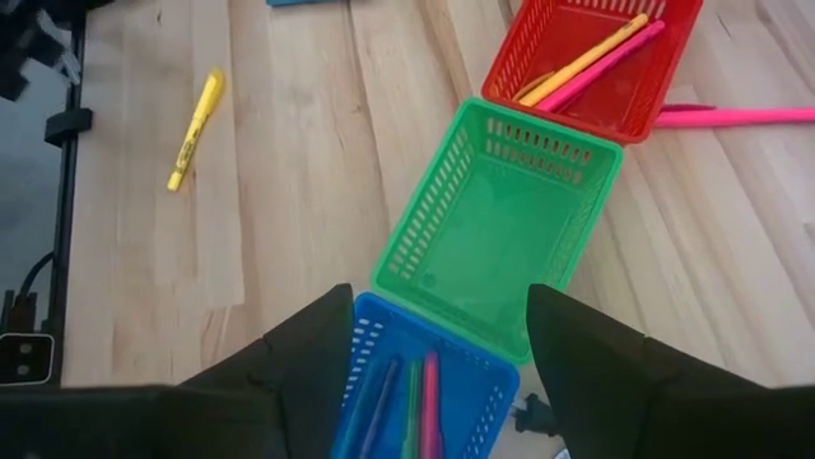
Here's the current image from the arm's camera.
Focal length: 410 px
[request] If the yellow marker at (213, 88) slid into the pink marker at (573, 88), which way would the pink marker at (573, 88) get knocked from the camera's view, right or left?
[reply] right
[request] Sweeping right in the camera image, does the gripper travel away from or toward the yellow marker at (213, 88)?
[reply] away from
[request] Cropping away the half of the image with the pink marker at (573, 88), which half would be kept, left or right?
[reply] left
